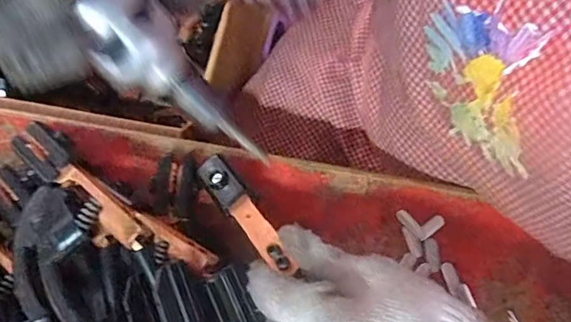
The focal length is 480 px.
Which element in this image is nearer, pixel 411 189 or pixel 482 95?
pixel 482 95

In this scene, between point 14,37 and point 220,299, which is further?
point 220,299

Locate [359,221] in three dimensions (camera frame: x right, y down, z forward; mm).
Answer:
(52, 42, 334)

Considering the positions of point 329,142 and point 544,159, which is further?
point 329,142

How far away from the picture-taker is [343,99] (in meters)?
0.437

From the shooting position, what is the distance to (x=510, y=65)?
232mm

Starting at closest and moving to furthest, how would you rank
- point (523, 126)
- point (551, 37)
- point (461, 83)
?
point (551, 37) → point (523, 126) → point (461, 83)

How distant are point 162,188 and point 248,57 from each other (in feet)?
0.769

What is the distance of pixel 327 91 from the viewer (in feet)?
1.451

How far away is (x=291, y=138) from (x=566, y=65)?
0.274 metres

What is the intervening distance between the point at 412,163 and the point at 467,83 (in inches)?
4.32

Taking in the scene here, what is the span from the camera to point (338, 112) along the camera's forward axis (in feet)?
1.436

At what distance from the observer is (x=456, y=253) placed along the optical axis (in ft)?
1.076

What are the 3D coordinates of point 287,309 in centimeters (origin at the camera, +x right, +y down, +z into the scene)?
(0.1, 7.2, 23.2)

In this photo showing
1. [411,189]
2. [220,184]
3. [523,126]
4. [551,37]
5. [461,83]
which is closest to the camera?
[551,37]

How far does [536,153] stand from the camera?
0.770ft

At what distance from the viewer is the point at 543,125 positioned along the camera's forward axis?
219 millimetres

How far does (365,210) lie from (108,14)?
0.220 m

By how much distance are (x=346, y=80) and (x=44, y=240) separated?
28.1cm

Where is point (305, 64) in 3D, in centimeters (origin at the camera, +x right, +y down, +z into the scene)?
(1.9, -9.2, 45.6)

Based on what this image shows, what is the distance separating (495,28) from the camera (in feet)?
0.765

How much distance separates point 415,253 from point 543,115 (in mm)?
142

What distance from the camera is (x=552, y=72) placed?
210 millimetres
